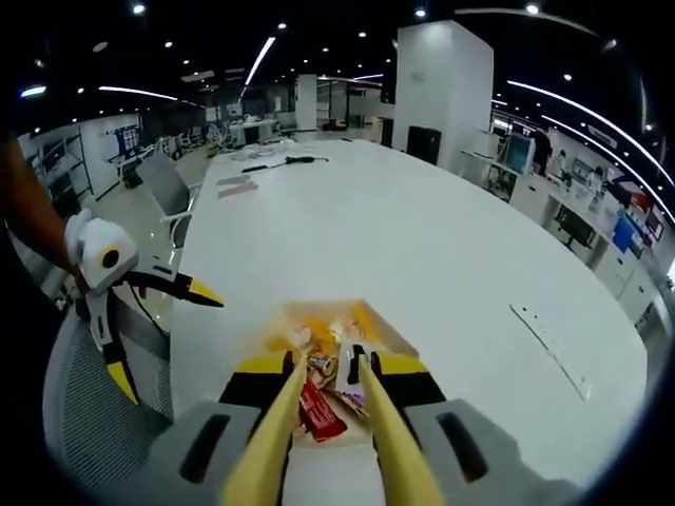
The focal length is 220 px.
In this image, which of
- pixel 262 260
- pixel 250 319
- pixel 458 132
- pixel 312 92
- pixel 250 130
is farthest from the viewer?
pixel 312 92

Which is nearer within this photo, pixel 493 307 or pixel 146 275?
pixel 146 275

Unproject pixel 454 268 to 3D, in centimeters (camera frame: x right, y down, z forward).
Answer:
(25.0, 2.5, 41.6)

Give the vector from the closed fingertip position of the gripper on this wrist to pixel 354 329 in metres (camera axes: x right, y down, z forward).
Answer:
(0.017, 0.043, 0.158)

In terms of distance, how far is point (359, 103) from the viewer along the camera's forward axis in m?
5.369

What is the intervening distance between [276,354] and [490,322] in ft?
1.218

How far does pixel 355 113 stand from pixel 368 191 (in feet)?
20.405

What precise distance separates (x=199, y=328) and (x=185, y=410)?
0.137 m

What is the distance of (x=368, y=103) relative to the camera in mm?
5346

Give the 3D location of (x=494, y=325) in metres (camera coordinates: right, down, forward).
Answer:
(0.277, 0.119, 0.298)

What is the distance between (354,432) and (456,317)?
240 millimetres

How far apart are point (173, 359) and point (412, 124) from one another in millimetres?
3287

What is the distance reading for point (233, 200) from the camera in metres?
0.658

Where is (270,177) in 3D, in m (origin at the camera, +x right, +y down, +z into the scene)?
(-0.254, -0.316, 0.832)

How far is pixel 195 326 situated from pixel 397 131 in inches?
134.12

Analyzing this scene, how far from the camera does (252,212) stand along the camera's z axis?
1.934ft

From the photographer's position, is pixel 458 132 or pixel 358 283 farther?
pixel 458 132

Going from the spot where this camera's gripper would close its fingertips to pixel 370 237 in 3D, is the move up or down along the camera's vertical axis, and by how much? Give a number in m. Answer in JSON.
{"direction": "up", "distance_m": 0.097}

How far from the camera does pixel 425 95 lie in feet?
7.008

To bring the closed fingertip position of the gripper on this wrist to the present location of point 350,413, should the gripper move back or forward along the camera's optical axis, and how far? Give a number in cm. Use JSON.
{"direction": "forward", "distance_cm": 7.7}

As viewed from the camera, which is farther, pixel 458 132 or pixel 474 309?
pixel 458 132

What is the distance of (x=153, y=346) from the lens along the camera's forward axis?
240 millimetres

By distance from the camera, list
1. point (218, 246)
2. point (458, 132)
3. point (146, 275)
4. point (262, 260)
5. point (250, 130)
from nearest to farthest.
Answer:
1. point (146, 275)
2. point (262, 260)
3. point (218, 246)
4. point (458, 132)
5. point (250, 130)

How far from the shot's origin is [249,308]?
0.330m

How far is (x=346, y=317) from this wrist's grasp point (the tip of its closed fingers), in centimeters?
17.7

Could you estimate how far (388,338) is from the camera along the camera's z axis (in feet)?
0.888

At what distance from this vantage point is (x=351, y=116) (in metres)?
5.541
